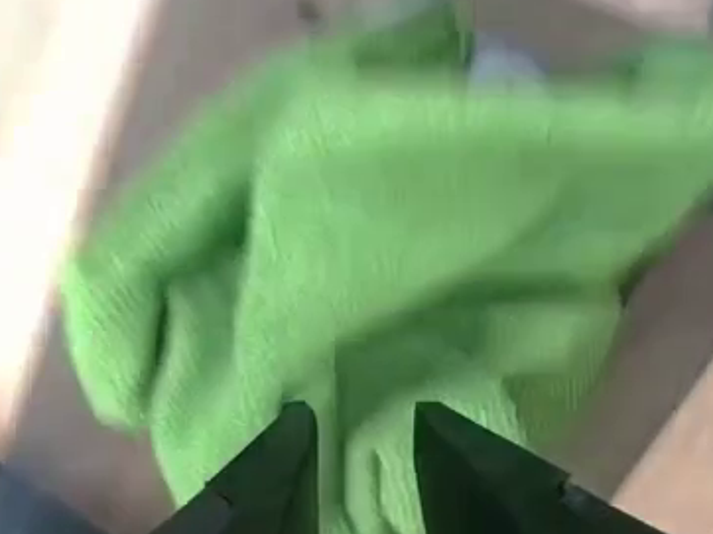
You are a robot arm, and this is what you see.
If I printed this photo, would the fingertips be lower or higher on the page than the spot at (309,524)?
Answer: higher
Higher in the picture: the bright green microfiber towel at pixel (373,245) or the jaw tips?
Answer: the bright green microfiber towel at pixel (373,245)
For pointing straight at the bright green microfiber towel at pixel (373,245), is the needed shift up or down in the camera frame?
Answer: up
